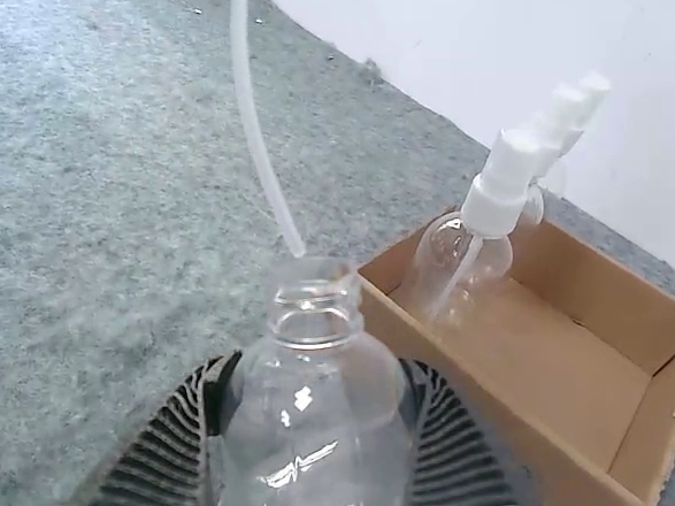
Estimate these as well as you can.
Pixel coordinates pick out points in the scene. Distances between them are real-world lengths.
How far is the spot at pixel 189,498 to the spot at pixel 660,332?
~30.1 centimeters
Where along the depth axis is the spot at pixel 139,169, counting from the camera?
~35.2 centimeters
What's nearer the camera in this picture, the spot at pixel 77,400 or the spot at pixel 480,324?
The spot at pixel 77,400
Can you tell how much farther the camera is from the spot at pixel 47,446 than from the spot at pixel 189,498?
~13.3 centimeters
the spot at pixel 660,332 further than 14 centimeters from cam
Yep
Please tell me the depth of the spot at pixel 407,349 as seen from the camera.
~25.2 centimeters
